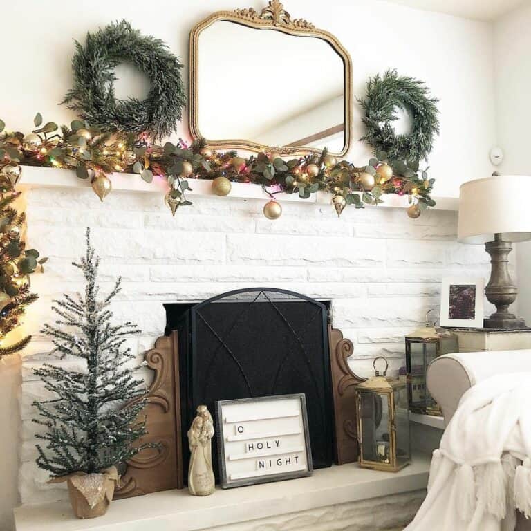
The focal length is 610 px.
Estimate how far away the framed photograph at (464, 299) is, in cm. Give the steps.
Edge pixels: (461, 276), (461, 327)
Physical size ≈ 22.2 cm
Size in the image = 327 − 276 = 51 px
Distance from the camera = focal length × physical size / size in the image = 610 × 22.2 / 51 = 265.5 cm
